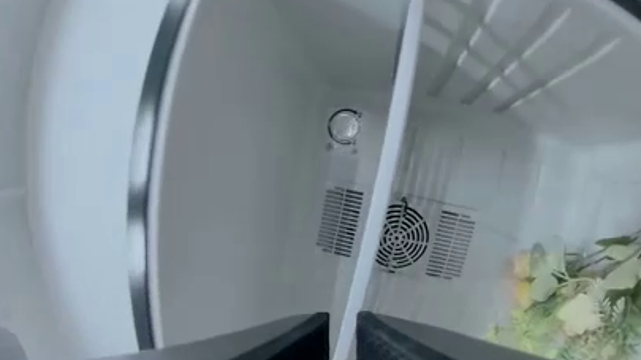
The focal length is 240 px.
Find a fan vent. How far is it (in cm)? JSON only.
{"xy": [399, 233], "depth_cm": 29.7}
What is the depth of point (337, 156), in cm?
30.2
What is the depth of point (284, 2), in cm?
13.3
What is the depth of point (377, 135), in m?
0.29
